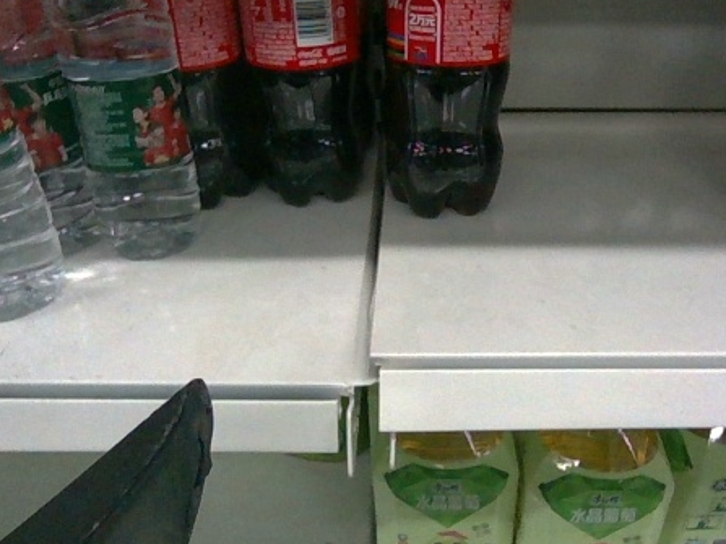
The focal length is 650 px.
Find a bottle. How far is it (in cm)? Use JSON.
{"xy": [106, 0], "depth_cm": 33.9}
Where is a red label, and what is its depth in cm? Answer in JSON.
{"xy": [449, 8], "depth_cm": 37.5}
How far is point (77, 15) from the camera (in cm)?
33.3
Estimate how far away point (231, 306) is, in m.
0.36
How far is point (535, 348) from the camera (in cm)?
31.6
